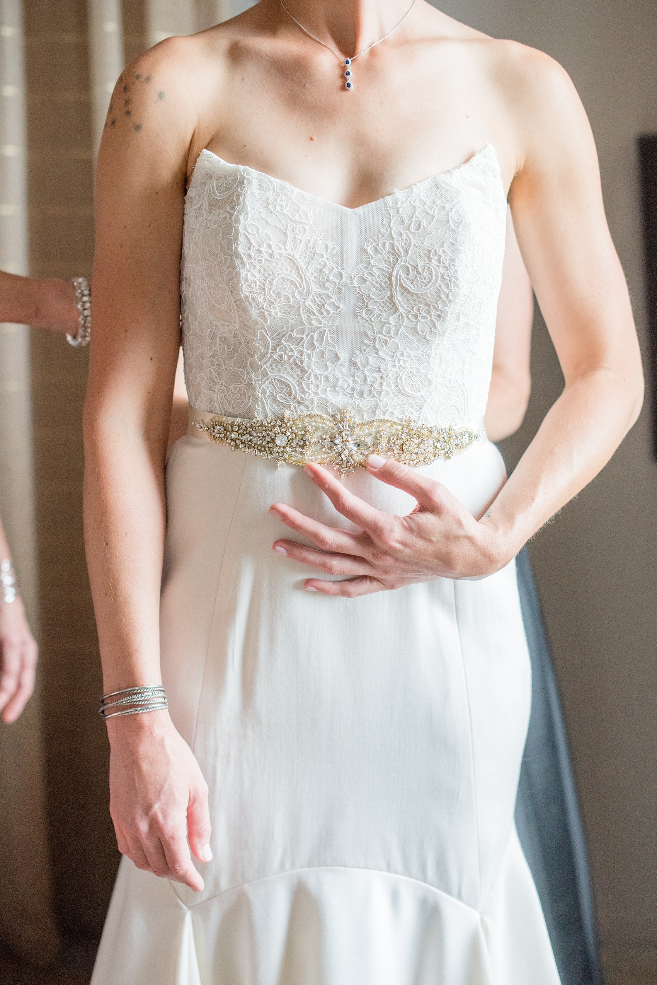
1. how far away is the white lace bodice from the camera in this shot
Approx. 0.938 metres
2. distance from camera to the gold fabric ribbon on belt?
Approx. 0.949 metres
3. distance the white lace bodice at pixel (341, 294) and the gold fabric ribbon on belt at pixel (338, 439)
Approx. 0.117 metres
4. What depth does the camera see the silver bangle bracelet at pixel (83, 311) at?
Approx. 1.162 metres
5. What is the Euclidean distance between the spot at (62, 156) and the silver bangle bracelet at pixel (83, 311)?
Approx. 0.416 metres
